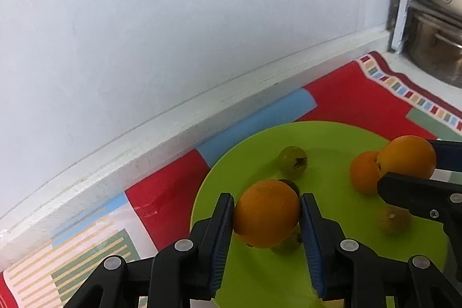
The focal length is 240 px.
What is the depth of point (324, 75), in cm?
33.3
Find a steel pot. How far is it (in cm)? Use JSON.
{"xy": [454, 56], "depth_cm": 32.7}
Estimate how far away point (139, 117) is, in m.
0.203
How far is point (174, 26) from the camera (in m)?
0.180
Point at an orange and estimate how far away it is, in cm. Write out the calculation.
Pixel: (267, 209)
Edge pixels: (241, 239), (291, 188)
Apparent size = sqrt((291 - 241)^2 + (239 - 188)^2) = 71 px
Physical size: about 3.4 cm
Distance from the camera = focal length * physical size / apparent size = 240 * 3.4 / 71 = 11.5 cm
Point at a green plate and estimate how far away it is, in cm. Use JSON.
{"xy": [267, 295], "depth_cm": 14.7}
